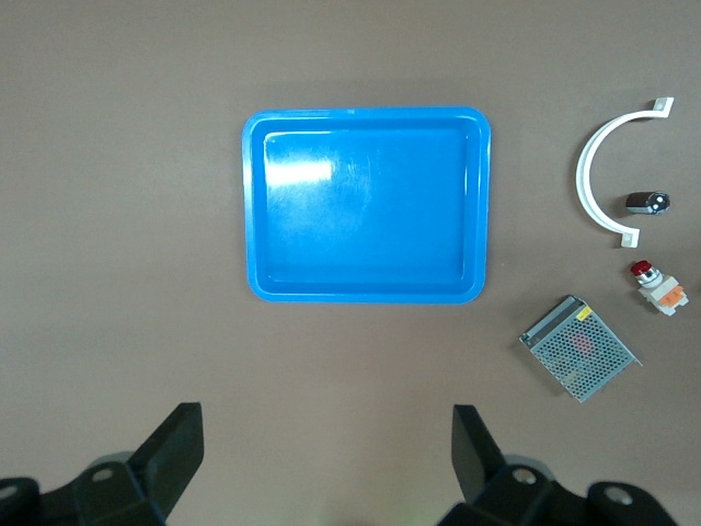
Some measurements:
Do you have the blue tray in sight?
yep
distance from camera to point [154, 66] (cm)?
59 centimeters
how far away is point [528, 403] from the camera in this shot
(Unit: cm)
64 centimeters
